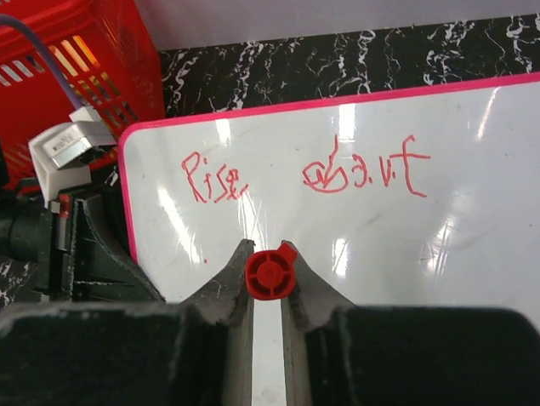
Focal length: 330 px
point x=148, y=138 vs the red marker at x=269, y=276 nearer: red marker at x=269, y=276
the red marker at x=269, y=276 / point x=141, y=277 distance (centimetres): 23.7
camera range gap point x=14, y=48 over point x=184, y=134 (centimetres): 8.0
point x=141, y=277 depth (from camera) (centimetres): 30.0
